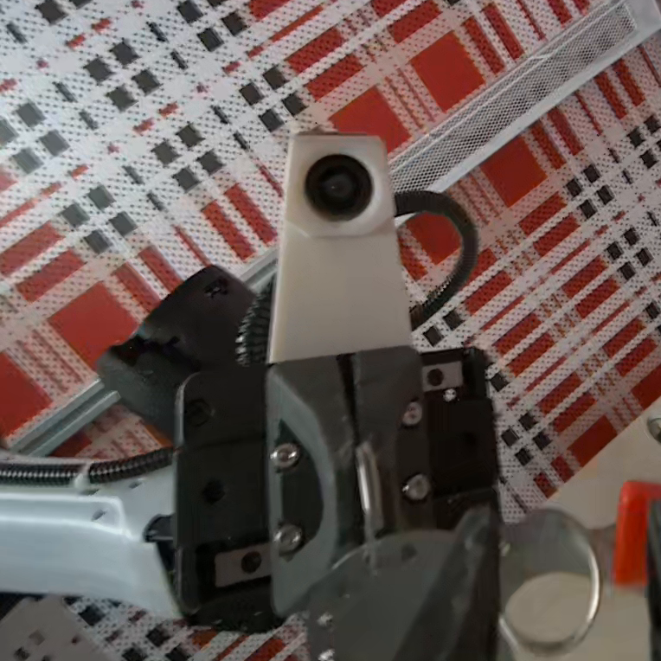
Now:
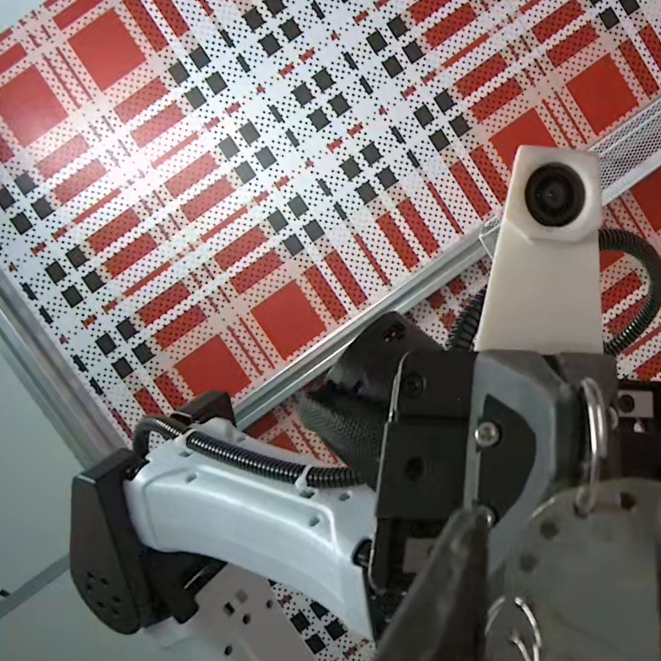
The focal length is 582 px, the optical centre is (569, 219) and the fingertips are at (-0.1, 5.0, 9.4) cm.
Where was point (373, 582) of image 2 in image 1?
[180, 587]
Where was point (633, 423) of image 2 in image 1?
[443, 393]
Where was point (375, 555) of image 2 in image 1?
[182, 569]
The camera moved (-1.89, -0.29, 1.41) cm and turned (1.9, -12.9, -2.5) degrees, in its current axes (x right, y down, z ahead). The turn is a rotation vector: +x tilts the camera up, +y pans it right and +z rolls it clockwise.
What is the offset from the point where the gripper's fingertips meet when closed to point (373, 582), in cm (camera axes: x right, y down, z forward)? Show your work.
Match in image 1: (180, 587)
Lens distortion: small
With the camera's turn undone = (180, 587) rotated by (-1.9, 12.9, 2.5) degrees = (328, 557)
Disparity in x = 328 - 373 = -45 px
Pixels from centre = 328 - 569 = -241 px
Depth = (focal length * move right - pixels from centre * move ahead) / disparity = (582 * (-1.89) - (-241) * 1.41) / (-45) = (-1099.98 - (-339.81)) / (-45) = -760.17 / (-45) = 16.9 cm
Right of the camera ≈ -5.7 cm
Down from the camera ≈ 9.9 cm
Offset = (right, down, depth) - fingertips = (-5.7, 9.9, 16.9) - (-0.1, 5.0, 9.4) = (-5.6, 4.9, 7.5) cm
Is that point where the fingertips would close? no
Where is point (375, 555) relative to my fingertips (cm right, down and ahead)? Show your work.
Match in image 1: (182, 569)
Lens distortion: small
With the camera's turn undone = (182, 569) rotated by (-1.9, 12.9, 2.5) degrees = (330, 541)
Disparity in x = 330 - 375 = -45 px
Pixels from centre = 330 - 569 = -239 px
Depth = (focal length * move right - pixels from centre * move ahead) / disparity = (582 * (-1.89) - (-239) * 1.41) / (-45) = (-1099.98 - (-336.99)) / (-45) = -762.99 / (-45) = 17.0 cm
Right of the camera ≈ -5.7 cm
Down from the camera ≈ 9.2 cm
Offset = (right, down, depth) - fingertips = (-5.7, 9.2, 17.0) - (-0.1, 5.0, 9.4) = (-5.6, 4.2, 7.6) cm
Is that point where the fingertips would close? no
